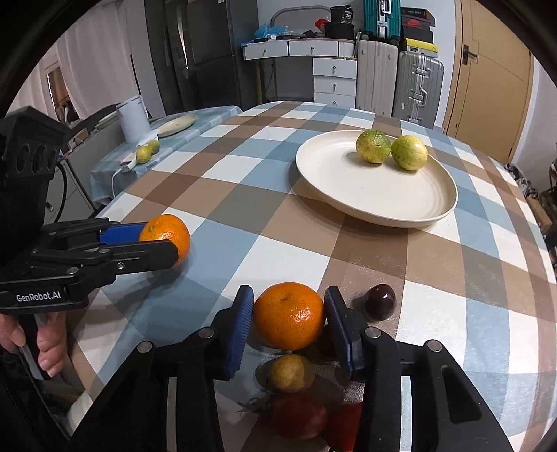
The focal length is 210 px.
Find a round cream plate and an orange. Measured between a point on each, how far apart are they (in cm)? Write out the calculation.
Round cream plate: at (387, 195), depth ≈ 21.7 cm
Orange: at (289, 313), depth ≈ 10.6 cm
Gap across the image ≈ 14.1 cm
Depth gap = 21.7 - 10.6 = 11.1 cm
Straight-line distance = √(gap across the image² + depth gap²) = √(14.1² + 11.1²) = 17.9 cm
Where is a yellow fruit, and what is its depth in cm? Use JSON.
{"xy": [291, 374], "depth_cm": 9.7}
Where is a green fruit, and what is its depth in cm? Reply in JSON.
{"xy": [372, 145], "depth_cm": 22.6}
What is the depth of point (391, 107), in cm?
126.0
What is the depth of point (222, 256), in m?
0.179
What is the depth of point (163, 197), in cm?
24.7
